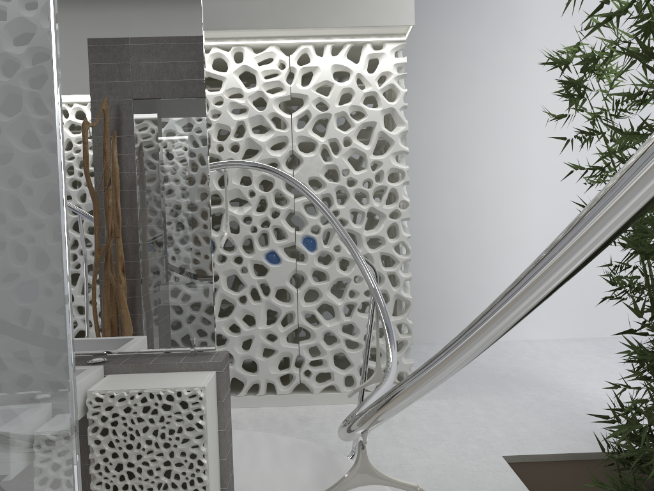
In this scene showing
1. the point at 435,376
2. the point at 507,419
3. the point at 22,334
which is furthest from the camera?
the point at 507,419

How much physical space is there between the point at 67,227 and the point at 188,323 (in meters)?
1.70

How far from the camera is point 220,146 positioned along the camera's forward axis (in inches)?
204

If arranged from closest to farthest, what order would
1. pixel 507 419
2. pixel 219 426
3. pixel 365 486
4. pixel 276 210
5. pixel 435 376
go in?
pixel 435 376 < pixel 219 426 < pixel 365 486 < pixel 507 419 < pixel 276 210

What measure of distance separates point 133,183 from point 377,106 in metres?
3.84

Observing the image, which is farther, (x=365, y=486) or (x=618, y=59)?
(x=618, y=59)

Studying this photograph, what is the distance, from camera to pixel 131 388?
2299 mm

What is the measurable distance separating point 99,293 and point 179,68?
110cm

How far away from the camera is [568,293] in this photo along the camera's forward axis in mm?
7253

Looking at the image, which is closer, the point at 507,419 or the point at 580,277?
the point at 507,419

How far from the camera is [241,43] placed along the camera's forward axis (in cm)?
476

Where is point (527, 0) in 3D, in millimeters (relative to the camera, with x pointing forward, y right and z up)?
(7080, 2511, 3054)

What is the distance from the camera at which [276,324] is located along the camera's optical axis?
491cm

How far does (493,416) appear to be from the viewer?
4.54 m

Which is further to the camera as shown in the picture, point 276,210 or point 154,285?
point 276,210

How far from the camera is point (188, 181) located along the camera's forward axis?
2.62 metres

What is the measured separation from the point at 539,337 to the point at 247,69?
4972 mm

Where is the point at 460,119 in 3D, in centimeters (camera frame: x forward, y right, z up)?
(713, 168, 159)

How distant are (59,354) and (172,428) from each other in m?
1.44

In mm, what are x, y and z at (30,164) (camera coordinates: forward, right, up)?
(879, -460, 125)

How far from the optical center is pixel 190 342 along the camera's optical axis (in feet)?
8.66

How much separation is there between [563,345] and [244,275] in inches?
166

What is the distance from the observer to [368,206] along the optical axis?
4885mm
